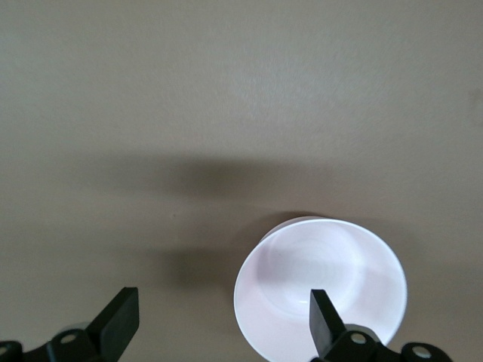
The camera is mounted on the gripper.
Operator: Along the gripper's pointing direction, how far is the fingertip plane from the white bowl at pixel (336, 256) in inches?
Robot: 3 inches
Operator: Gripper needs to go left or right to reach the white bowl?
Robot: Right
